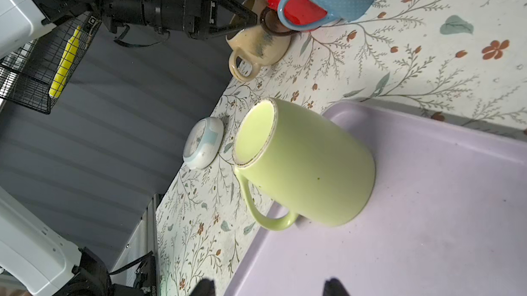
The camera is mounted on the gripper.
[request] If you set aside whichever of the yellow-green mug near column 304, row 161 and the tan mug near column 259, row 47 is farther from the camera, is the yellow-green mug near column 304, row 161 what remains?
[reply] Yes
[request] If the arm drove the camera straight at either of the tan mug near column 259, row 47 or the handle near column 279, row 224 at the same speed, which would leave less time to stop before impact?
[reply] The handle
